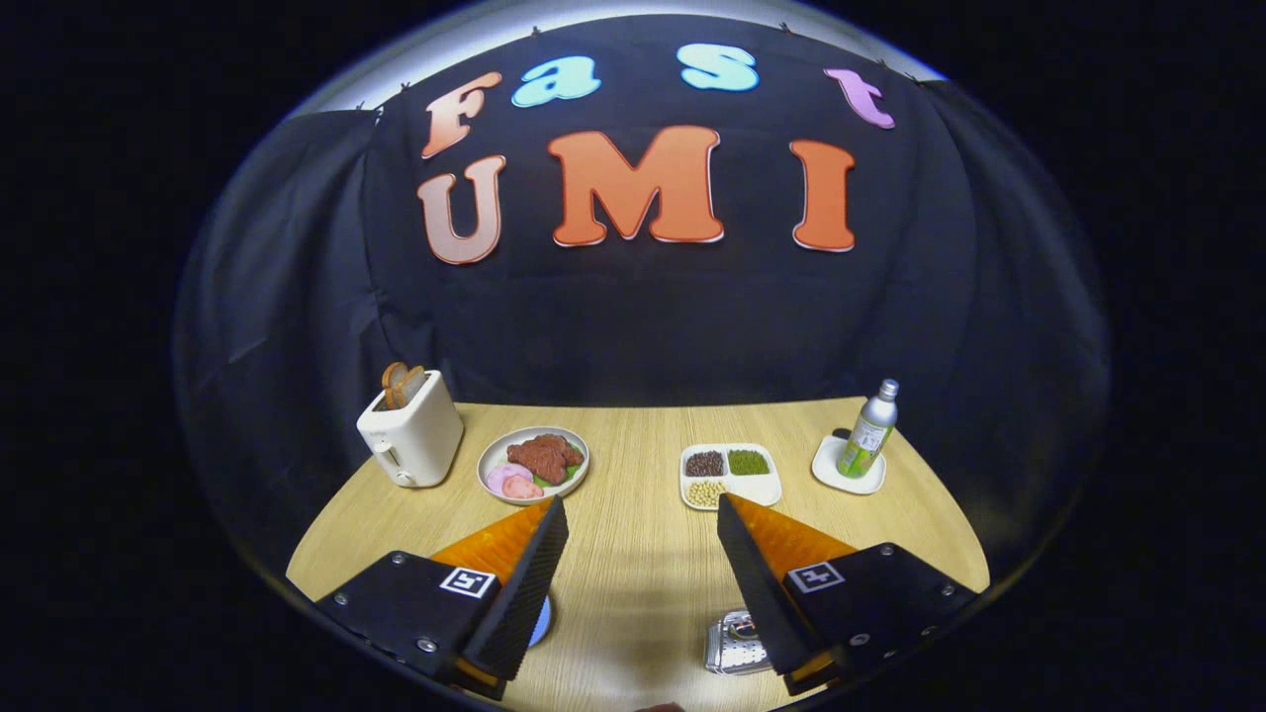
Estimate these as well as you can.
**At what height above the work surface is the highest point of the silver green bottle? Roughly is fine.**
Its top is 19 cm up.

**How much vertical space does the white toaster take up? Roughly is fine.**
I'd say 18 cm.

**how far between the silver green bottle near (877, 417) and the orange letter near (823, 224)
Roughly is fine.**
My estimate is 47 cm.

